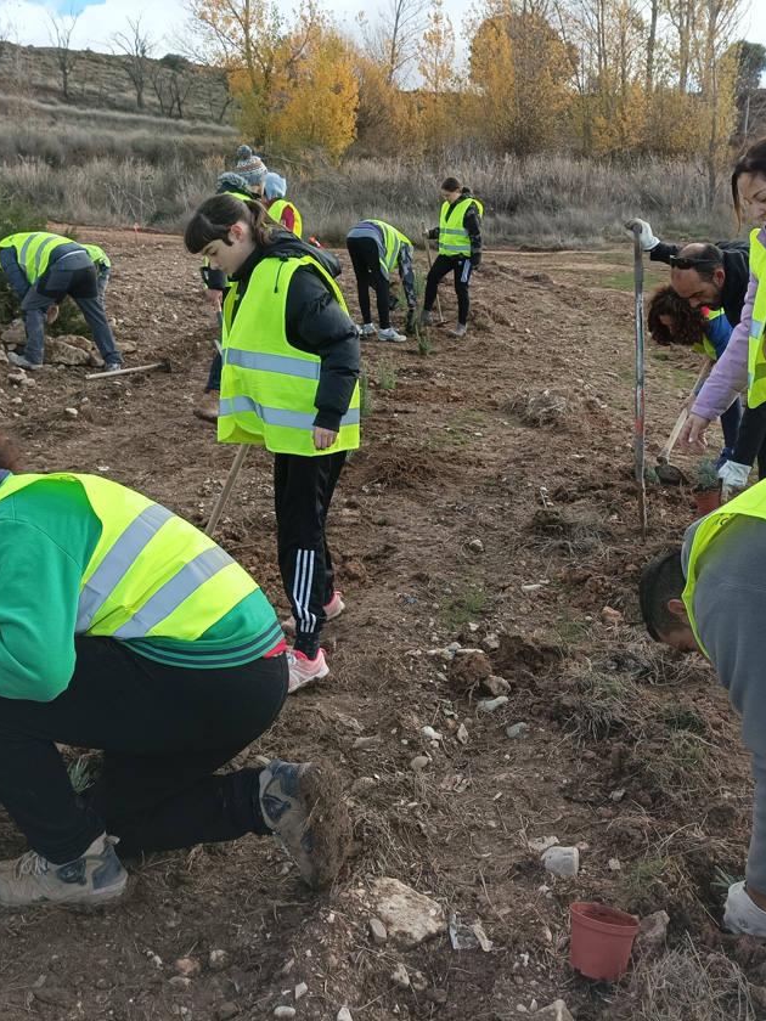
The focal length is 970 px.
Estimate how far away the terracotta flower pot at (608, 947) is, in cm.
216.8
